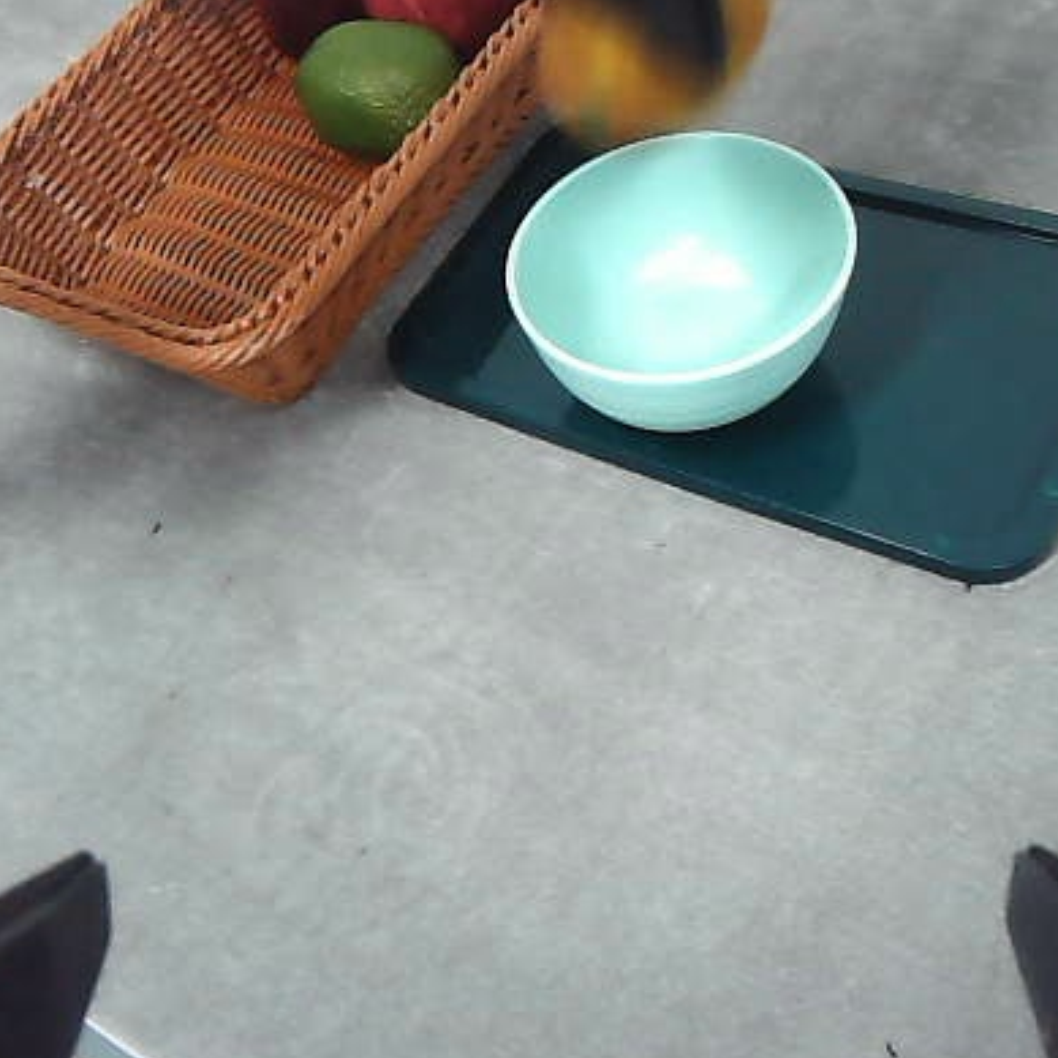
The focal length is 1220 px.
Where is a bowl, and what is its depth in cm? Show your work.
Position in the image: (678, 273)
Opposite edges: (549, 368), (832, 179)
Span in the image = √((832 - 549)² + (368 - 179)²) = 340 px
Physical span ≈ 11.9 cm
Distance from the camera = focal length × physical span / span in the image = 1220 × 11.9 / 340 = 42.7 cm
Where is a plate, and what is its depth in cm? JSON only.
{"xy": [972, 409], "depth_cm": 43.1}
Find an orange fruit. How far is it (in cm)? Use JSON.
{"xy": [624, 58], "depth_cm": 31.4}
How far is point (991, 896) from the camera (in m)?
0.35
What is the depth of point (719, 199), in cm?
45.7
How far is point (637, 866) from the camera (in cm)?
37.0
